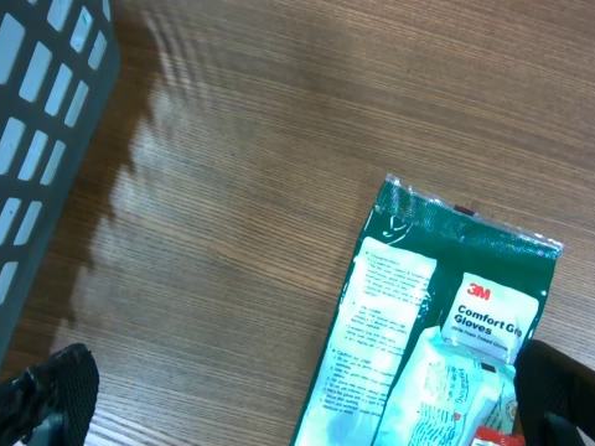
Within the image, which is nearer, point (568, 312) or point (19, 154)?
point (19, 154)

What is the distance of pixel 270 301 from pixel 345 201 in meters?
0.088

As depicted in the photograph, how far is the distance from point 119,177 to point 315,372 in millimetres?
191

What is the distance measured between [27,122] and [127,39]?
12.7cm

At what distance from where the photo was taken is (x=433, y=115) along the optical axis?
0.954 feet

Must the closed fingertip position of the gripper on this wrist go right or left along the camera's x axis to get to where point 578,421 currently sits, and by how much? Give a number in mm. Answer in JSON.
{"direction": "right", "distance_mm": 50}

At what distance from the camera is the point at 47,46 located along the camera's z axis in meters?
0.193

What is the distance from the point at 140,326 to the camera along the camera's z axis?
27.9 centimetres

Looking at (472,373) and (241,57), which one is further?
(241,57)

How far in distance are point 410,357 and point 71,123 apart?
253 millimetres

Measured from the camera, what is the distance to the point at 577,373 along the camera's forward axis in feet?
0.246

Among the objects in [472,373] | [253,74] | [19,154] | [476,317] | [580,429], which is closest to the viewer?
[580,429]

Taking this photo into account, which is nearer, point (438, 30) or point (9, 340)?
point (9, 340)

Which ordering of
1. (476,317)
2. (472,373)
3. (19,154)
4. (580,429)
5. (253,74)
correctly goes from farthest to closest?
(253,74) > (476,317) > (472,373) > (19,154) > (580,429)

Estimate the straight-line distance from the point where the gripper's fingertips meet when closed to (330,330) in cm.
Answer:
18.0

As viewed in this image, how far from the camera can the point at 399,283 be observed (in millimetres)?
268

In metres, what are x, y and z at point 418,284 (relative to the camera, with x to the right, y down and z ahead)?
(0.081, 0.041, 0.268)

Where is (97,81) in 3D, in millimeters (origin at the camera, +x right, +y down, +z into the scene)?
(-127, -90, 256)

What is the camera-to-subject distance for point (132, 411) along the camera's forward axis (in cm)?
27.5

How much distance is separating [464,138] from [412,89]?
0.052 meters

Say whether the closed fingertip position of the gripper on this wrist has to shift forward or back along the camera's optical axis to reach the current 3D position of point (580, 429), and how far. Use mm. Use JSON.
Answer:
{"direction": "back", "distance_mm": 24}

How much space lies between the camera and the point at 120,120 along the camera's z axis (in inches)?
11.35

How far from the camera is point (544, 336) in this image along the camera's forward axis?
0.281 meters

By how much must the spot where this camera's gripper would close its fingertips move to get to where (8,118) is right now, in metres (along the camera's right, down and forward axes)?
(-0.131, -0.081, 0.087)

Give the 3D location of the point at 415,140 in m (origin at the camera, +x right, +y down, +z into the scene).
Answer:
(0.086, -0.060, 0.289)

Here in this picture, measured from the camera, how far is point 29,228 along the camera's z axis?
23.6 cm

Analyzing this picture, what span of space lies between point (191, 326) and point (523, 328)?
228 mm
